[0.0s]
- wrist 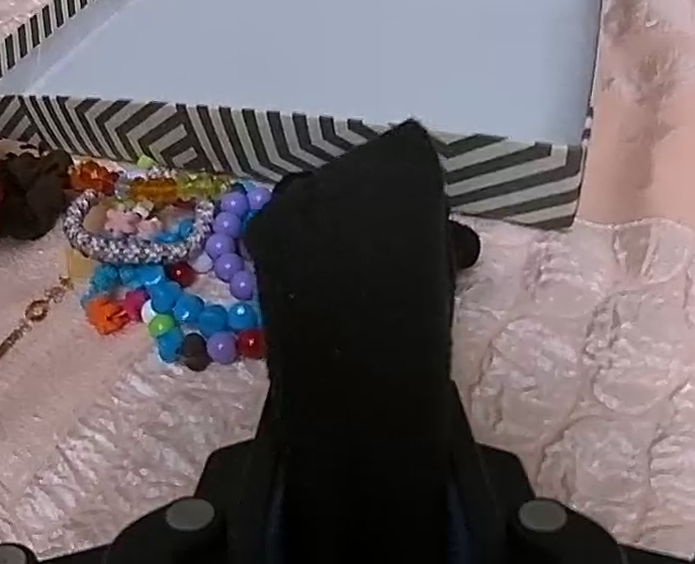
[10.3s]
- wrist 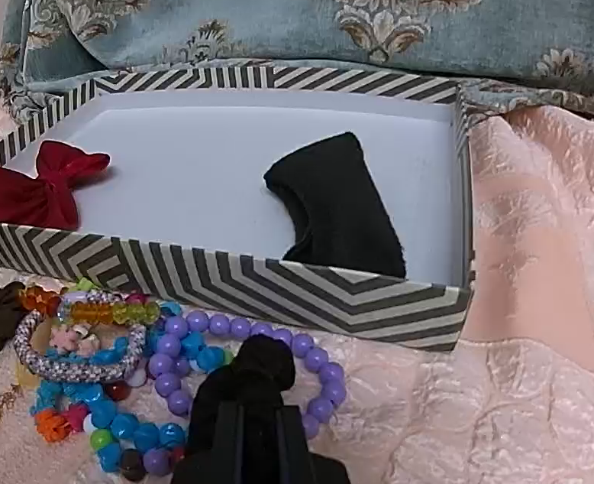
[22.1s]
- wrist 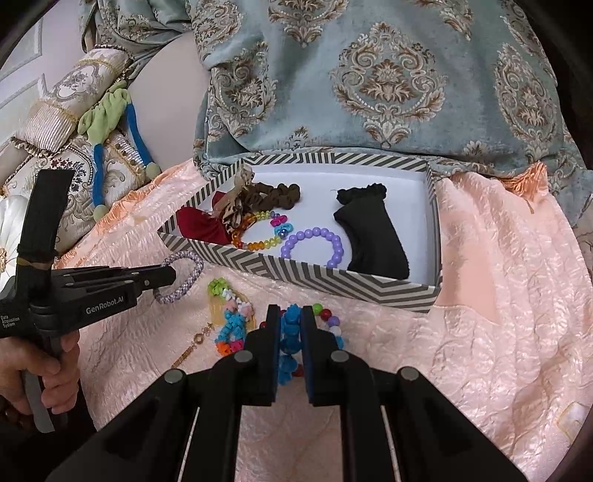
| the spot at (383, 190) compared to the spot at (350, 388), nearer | The spot at (350, 388) |
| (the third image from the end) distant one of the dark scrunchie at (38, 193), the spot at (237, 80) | The spot at (237, 80) |
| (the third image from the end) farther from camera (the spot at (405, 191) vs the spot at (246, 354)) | The spot at (246, 354) |
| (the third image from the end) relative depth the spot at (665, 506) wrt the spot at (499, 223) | -76 millimetres |
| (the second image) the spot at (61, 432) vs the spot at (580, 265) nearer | The spot at (61, 432) |
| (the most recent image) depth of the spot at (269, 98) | 393 millimetres |
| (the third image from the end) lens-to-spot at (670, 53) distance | 245 millimetres |
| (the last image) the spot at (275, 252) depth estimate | 245 millimetres |
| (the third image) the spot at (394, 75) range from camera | 271 millimetres |
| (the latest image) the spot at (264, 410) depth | 125 millimetres |
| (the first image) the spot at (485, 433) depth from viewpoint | 160 millimetres |
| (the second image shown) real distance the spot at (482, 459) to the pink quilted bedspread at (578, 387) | 54 millimetres |
